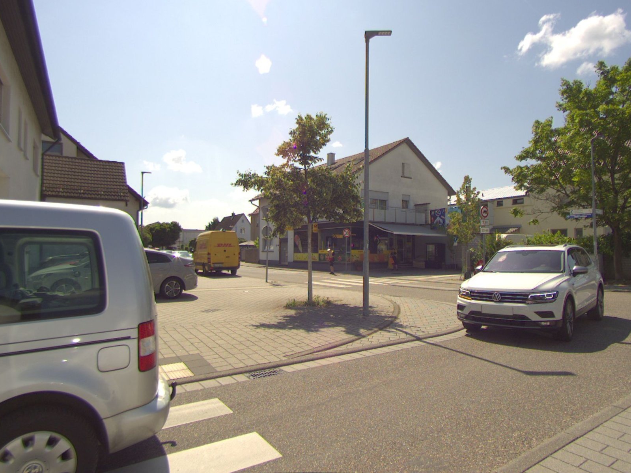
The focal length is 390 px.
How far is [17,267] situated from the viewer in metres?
3.04

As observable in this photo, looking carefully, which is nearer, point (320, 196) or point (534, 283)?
point (534, 283)

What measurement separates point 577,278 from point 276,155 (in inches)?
284

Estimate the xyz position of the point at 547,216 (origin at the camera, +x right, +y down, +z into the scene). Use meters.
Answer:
(21.21, -1.75, 35.44)

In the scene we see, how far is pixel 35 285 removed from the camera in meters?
3.25

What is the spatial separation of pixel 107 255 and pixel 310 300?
318 inches

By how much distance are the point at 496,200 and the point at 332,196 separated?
3536 centimetres

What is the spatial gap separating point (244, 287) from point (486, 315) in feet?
31.5

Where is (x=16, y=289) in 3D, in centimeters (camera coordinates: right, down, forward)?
(-196, 33, 254)

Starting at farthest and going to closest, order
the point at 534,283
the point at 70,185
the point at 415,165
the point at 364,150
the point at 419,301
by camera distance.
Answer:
1. the point at 415,165
2. the point at 70,185
3. the point at 419,301
4. the point at 364,150
5. the point at 534,283

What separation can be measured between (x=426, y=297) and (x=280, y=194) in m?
6.23

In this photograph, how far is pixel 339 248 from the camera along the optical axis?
31.8 metres

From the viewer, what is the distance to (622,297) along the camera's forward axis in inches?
471

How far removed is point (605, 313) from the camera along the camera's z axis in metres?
9.06

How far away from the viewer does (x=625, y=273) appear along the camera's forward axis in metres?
20.0

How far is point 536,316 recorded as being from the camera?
21.3 feet

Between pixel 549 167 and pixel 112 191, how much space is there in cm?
2322

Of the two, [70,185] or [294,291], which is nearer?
[294,291]

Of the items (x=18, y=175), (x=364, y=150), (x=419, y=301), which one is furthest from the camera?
(x=18, y=175)

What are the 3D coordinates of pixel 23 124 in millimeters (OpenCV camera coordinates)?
(-10628, -3914, 14146)

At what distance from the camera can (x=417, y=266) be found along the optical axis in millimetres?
28917

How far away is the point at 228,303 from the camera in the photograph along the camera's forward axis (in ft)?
34.4

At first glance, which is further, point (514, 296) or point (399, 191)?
point (399, 191)
